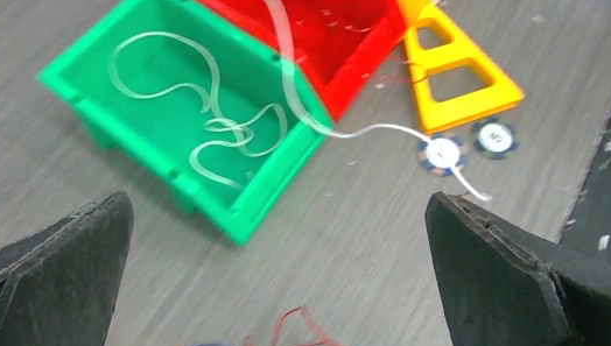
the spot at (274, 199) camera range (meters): 0.371
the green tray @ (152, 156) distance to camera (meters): 0.326
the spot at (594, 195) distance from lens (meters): 0.430
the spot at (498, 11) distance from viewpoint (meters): 0.496
